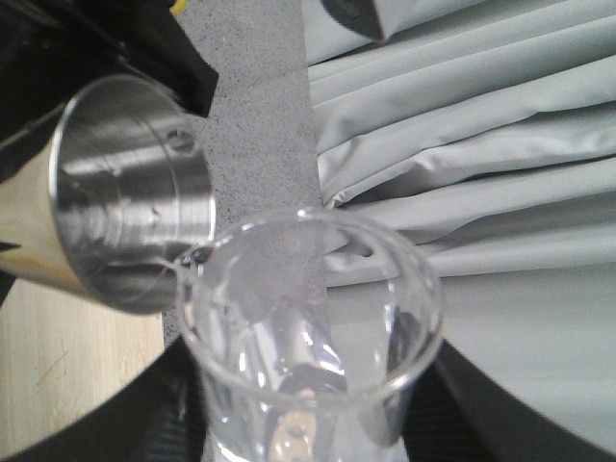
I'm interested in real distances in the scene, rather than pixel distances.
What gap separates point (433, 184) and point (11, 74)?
1.532 feet

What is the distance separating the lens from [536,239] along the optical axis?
1.607ft

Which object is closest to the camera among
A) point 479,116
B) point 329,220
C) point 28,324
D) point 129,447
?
point 129,447

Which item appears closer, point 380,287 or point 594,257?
point 380,287

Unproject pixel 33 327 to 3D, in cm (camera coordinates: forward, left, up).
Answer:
(21.7, 12.7, -4.9)

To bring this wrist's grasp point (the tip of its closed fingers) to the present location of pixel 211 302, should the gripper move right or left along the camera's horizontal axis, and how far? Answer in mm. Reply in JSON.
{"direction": "left", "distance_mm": 24}

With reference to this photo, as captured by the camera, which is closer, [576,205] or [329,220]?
[329,220]

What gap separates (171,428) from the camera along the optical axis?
0.078m

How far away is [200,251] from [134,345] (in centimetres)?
18.6

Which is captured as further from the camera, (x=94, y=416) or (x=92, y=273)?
(x=92, y=273)

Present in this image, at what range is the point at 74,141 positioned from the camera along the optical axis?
0.094 m

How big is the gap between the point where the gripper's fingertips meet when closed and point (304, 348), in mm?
23

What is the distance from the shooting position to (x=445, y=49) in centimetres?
53.4

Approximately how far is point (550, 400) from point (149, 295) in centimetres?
49.7

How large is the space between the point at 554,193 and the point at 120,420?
0.485 metres

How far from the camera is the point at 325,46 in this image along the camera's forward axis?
1.998ft

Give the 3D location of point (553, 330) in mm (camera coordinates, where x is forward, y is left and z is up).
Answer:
(510, -260, -118)

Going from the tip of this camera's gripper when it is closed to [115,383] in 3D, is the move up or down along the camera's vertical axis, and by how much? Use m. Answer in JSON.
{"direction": "down", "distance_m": 0.055}

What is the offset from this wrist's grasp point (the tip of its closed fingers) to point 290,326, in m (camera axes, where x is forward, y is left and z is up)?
(0.020, 0.007, 0.001)

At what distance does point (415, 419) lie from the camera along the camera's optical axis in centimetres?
10.0

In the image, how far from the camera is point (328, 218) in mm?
117

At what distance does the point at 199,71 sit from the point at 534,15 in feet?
1.503

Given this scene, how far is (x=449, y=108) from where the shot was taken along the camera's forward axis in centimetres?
53.8

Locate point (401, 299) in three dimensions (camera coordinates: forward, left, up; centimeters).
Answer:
(11.9, -2.3, -2.0)

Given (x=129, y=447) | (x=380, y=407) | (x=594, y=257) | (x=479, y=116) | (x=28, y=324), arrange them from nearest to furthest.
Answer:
(x=129, y=447), (x=380, y=407), (x=28, y=324), (x=594, y=257), (x=479, y=116)

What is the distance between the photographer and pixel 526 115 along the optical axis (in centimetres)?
48.4

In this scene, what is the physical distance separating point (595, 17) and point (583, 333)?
322 mm
